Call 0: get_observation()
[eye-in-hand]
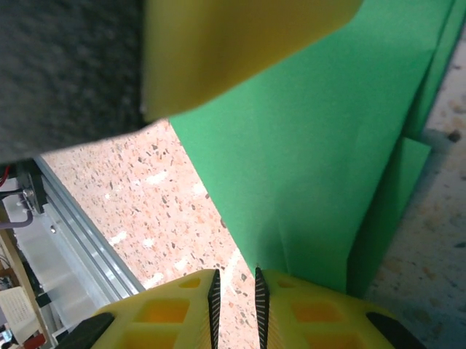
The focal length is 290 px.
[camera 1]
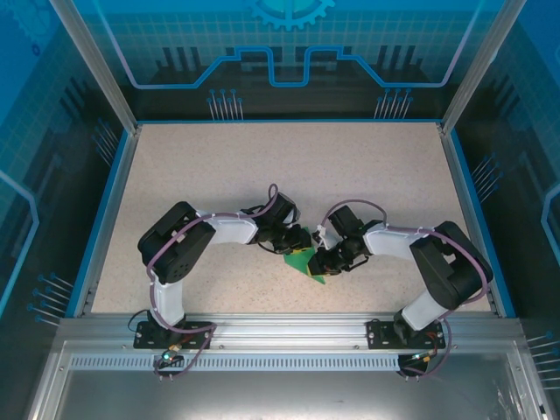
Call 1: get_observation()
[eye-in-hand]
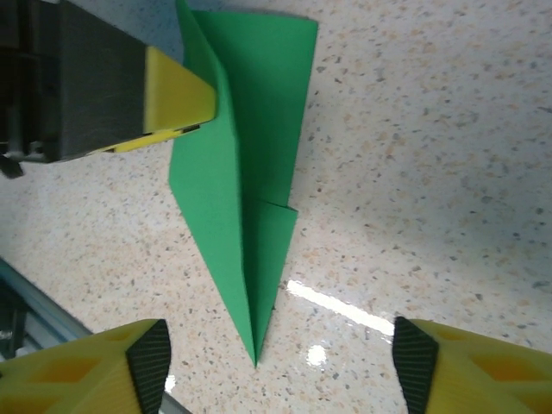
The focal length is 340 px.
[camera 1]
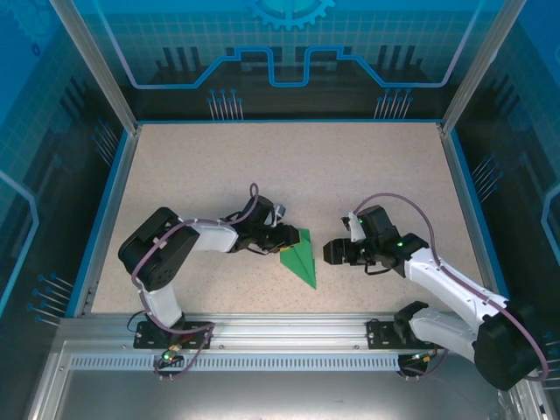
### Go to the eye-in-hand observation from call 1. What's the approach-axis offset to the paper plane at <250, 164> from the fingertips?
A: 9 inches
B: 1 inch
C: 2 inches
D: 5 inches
D

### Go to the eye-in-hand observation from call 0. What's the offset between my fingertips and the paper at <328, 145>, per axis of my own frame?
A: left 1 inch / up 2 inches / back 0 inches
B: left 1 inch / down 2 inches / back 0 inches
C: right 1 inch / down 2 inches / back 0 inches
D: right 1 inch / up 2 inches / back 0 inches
D

